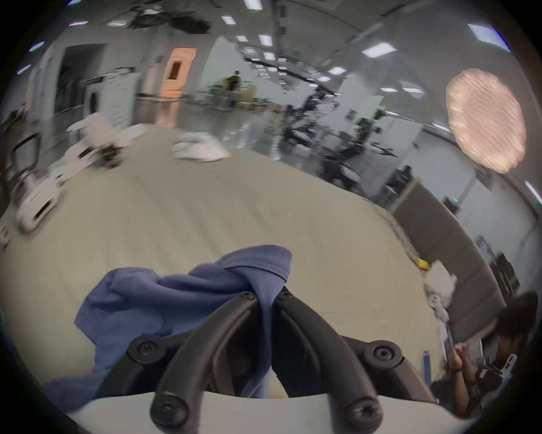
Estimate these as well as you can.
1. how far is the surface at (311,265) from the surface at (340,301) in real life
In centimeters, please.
about 12 cm
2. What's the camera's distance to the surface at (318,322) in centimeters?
about 7 cm
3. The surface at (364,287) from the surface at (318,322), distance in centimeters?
about 45 cm
